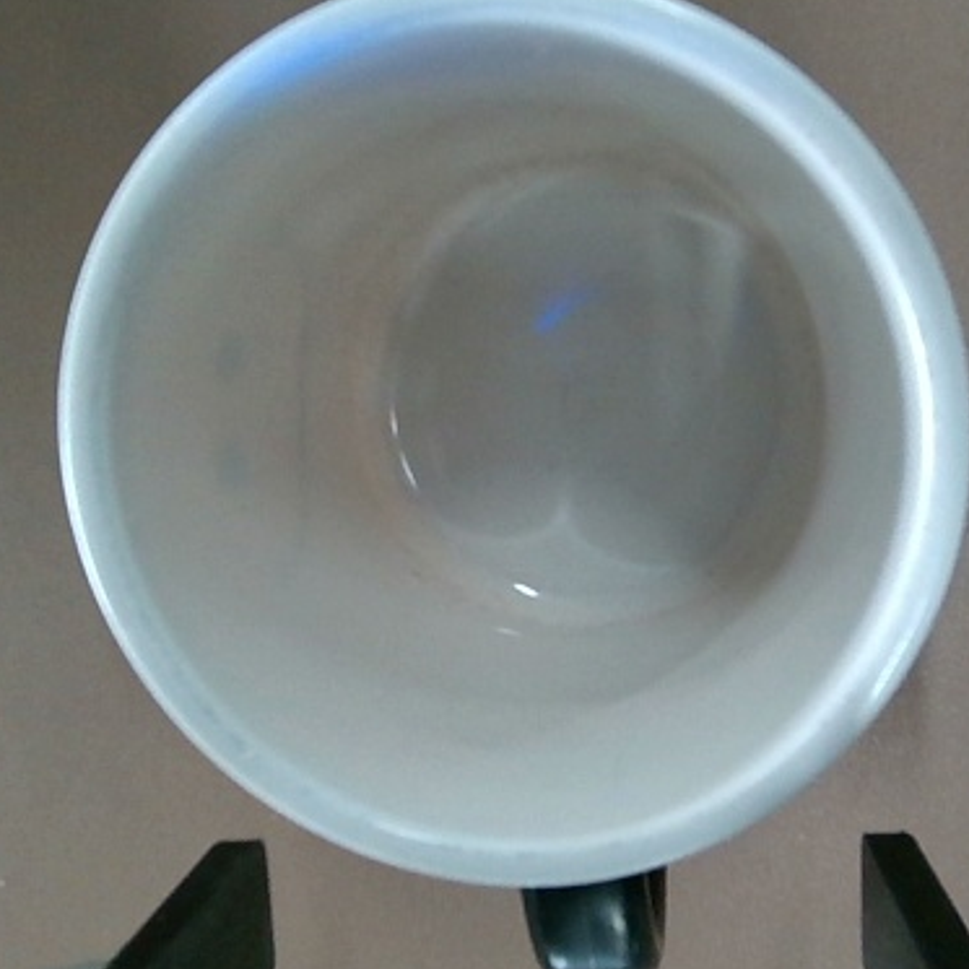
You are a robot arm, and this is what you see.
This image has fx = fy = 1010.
**Question:** In 3D, how far are the fingertips from the cup at column 515, row 388? I need it in cm.
**Answer:** 8.2 cm

